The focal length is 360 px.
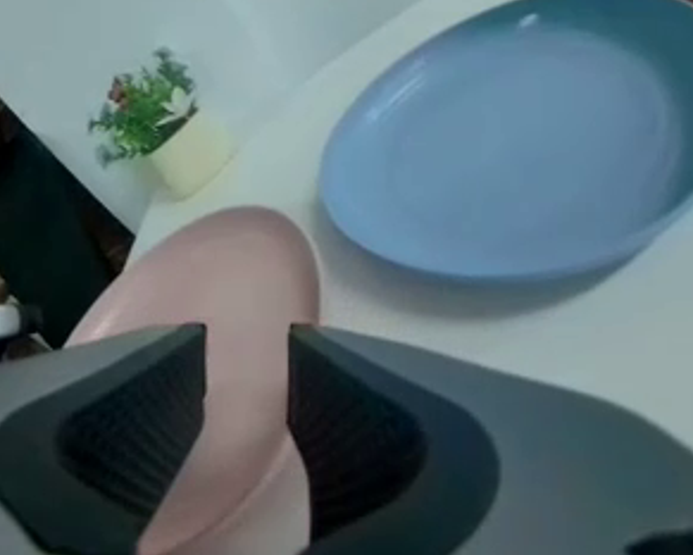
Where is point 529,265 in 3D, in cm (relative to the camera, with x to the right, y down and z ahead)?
(6.7, -0.2, 13.6)

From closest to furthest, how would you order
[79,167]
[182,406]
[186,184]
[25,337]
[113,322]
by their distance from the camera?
[182,406] < [25,337] < [113,322] < [186,184] < [79,167]

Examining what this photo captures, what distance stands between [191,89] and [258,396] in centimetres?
44.1

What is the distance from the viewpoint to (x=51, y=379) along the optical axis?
60mm

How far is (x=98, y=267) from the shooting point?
571 mm

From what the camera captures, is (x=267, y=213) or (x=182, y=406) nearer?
(x=182, y=406)

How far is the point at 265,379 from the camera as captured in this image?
204 millimetres

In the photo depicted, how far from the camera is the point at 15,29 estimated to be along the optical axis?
30.5cm

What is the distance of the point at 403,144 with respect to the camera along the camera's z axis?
0.845 ft

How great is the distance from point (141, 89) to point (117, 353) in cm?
42.0

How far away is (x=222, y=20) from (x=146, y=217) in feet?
1.037

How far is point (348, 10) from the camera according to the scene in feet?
1.891

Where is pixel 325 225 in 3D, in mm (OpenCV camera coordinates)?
(-15, -38, 266)

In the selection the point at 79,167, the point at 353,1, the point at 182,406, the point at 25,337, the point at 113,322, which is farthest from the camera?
the point at 353,1

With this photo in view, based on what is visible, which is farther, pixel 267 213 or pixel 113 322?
pixel 113 322

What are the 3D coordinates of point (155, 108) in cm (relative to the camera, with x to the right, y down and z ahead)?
(-23.4, -20.2, 36.8)

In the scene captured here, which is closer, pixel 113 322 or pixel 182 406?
pixel 182 406

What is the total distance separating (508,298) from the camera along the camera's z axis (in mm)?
169

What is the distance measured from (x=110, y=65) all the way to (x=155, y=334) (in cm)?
52.0

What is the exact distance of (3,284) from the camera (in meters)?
0.860

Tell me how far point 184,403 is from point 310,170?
25.7 cm

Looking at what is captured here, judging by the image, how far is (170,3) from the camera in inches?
13.92

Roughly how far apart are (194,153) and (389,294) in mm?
334
